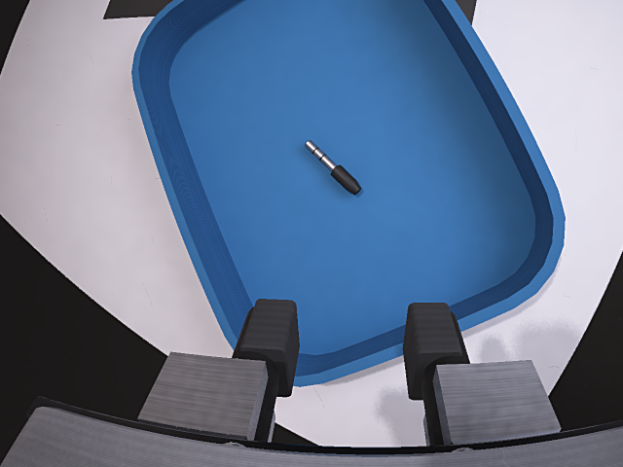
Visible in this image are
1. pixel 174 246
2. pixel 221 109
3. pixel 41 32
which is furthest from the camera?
pixel 41 32

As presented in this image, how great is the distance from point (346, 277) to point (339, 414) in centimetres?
11.7

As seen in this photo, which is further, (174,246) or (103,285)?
(103,285)

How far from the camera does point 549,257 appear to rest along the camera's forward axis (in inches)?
7.95

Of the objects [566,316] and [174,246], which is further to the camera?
[174,246]

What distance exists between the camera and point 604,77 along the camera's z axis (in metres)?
0.22

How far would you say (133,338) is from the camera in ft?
4.69

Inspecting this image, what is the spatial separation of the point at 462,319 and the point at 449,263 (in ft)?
0.17

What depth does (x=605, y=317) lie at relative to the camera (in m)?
0.92

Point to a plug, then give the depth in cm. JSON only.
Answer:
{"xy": [335, 169], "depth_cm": 27.2}

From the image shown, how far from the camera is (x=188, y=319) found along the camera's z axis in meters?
0.34

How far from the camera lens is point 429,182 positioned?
263 millimetres

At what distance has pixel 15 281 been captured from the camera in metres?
1.70

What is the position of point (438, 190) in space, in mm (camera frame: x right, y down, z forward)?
(88, -30, 261)

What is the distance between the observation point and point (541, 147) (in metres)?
0.24

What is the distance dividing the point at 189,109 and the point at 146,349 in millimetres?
1344

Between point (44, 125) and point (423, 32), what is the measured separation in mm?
431

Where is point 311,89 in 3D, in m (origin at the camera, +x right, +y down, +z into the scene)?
(-0.002, -0.109, 0.285)

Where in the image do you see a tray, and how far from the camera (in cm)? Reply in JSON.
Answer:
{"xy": [376, 118], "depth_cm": 27.2}
